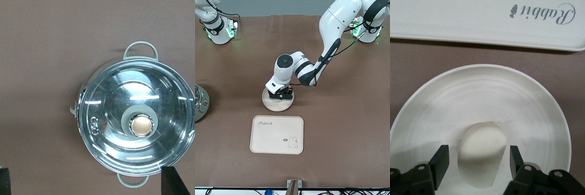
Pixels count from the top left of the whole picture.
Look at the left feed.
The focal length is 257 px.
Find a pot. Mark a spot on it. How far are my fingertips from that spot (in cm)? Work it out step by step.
Where the fingertips would meet: pixel (85, 171), depth ~ 16.4 cm
Pot: pixel (140, 120), depth ~ 46.8 cm
Ahead = object depth - fingertip depth = 46.8 - 16.4 = 30.4 cm
Right of the fingertips ~ 8.0 cm
Down from the fingertips ~ 1.7 cm
Distance = sqrt(ahead**2 + right**2 + down**2) = sqrt(30.4**2 + 8.0**2 + 1.7**2) = 31.5 cm
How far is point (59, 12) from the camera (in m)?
0.630
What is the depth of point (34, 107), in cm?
64.8
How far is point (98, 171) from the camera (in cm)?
65.8
